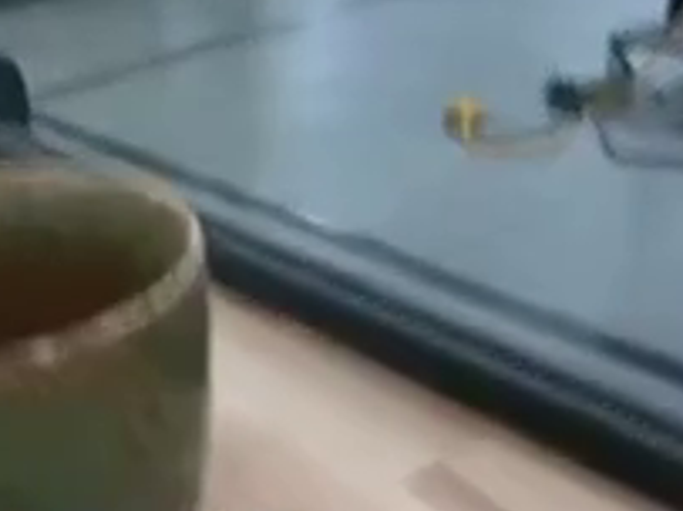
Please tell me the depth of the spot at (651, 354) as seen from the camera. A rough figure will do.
2.25 meters.
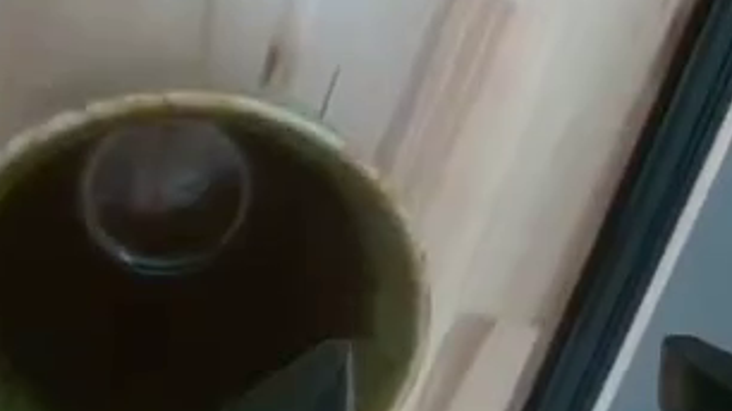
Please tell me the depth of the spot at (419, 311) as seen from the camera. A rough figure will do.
0.17 meters.
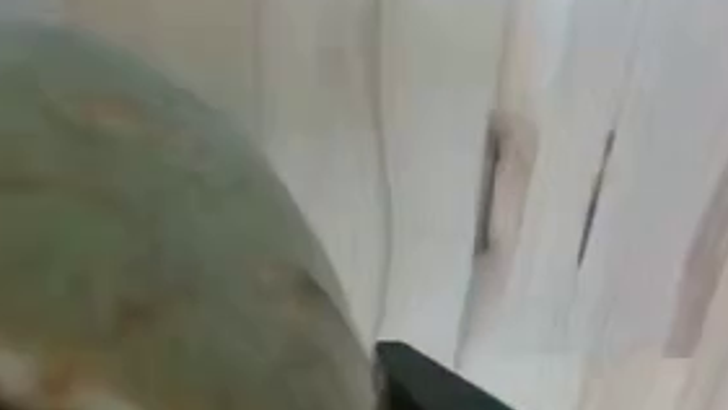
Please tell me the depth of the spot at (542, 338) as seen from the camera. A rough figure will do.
0.18 meters.
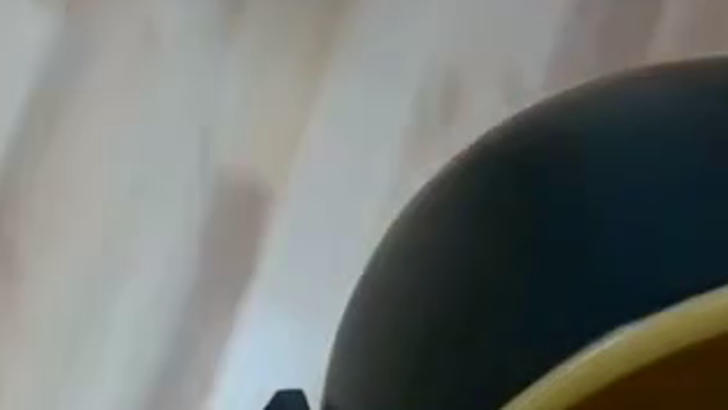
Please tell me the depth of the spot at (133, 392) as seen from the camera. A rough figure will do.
0.31 meters.
